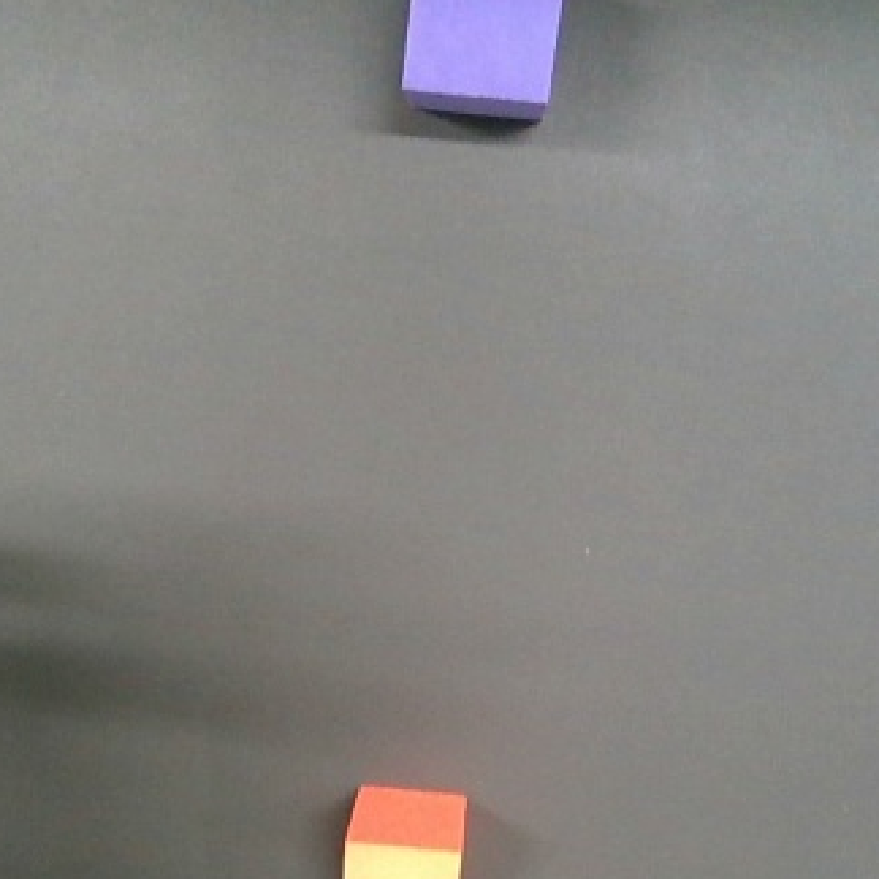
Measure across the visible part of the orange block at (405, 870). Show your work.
Real size ~ 6.1 cm
Edge pixels: (343, 865), (462, 876)
Apparent size = sqrt((462 - 343)**2 + (876 - 865)**2) = 120 px
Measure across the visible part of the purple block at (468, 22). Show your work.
Real size ~ 6.1 cm
Edge pixels: (409, 16), (560, 33)
Apparent size = sqrt((560 - 409)**2 + (33 - 16)**2) = 152 px
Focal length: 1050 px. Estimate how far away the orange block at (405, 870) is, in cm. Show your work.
Distance from the camera = focal length * real size / apparent size = 1050 * 6.1 / 120 = 53.4 cm
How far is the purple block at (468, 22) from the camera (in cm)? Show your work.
Distance from the camera = focal length * real size / apparent size = 1050 * 6.1 / 152 = 42.1 cm
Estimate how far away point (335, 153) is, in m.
0.496
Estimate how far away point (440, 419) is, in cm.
52.9
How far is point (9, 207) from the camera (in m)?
0.520
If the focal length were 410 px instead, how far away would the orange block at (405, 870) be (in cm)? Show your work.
Distance from the camera = focal length * real size / apparent size = 410 * 6.1 / 120 = 20.8 cm
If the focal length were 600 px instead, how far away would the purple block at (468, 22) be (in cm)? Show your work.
Distance from the camera = focal length * real size / apparent size = 600 * 6.1 / 152 = 24.1 cm
